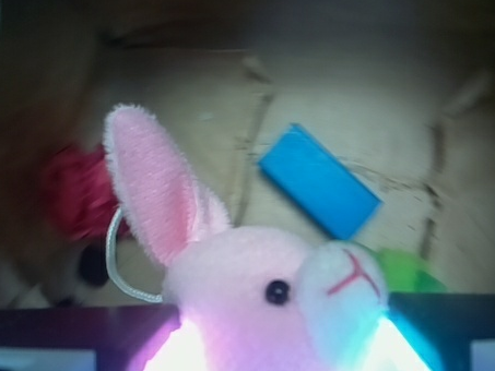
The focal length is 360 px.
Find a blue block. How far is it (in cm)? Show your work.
Location: (297, 164)
Endpoints: (276, 144), (362, 224)
Size in pixels = √((362 - 276)² + (224 - 144)²) = 117 px
True size ≈ 6.1 cm
Depth = focal length × true size / size in pixels = 360 × 6.1 / 117 = 18.8 cm
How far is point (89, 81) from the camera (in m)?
0.207
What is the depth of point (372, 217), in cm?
19.7
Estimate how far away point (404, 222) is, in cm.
19.4
